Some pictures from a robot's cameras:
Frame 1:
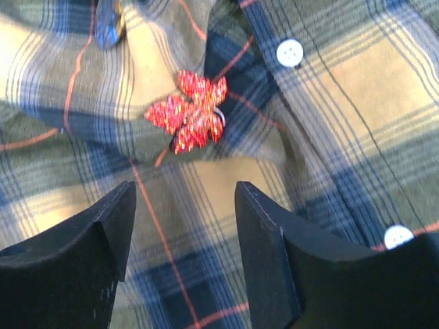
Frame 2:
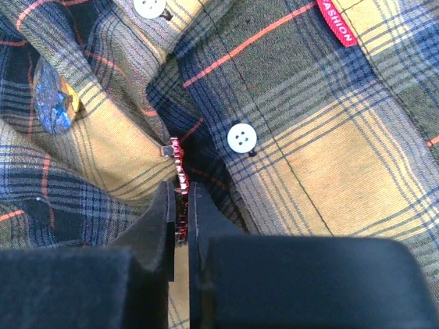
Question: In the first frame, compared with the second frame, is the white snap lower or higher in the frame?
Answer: higher

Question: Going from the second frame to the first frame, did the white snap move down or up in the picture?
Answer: up

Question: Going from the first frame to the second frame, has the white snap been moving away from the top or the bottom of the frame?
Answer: the top

